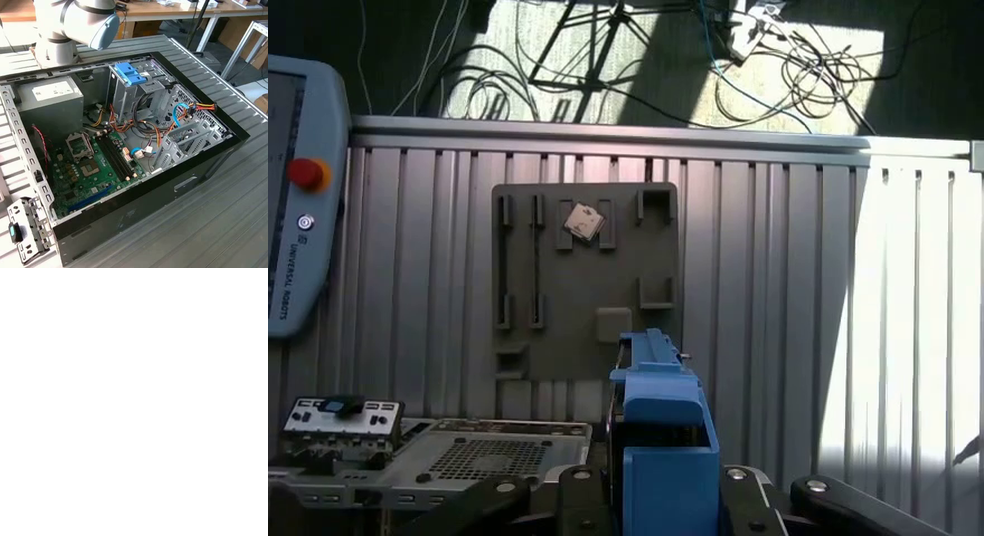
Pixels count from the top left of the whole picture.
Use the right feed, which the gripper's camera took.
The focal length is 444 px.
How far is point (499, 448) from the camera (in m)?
0.402
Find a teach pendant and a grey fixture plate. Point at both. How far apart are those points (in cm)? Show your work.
Teach pendant: at (296, 190), depth ≈ 45.7 cm
Grey fixture plate: at (582, 280), depth ≈ 48.9 cm
Offset across the image ≈ 31.2 cm
Depth offset = 48.9 − 45.7 = 3.2 cm
Straight-line distance = √(offset across the image² + depth offset²) = √(31.2² + 3.2²) = 31.4 cm
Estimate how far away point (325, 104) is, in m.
0.463
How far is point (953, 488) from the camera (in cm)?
50.9
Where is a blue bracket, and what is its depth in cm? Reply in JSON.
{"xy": [660, 428], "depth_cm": 11.5}
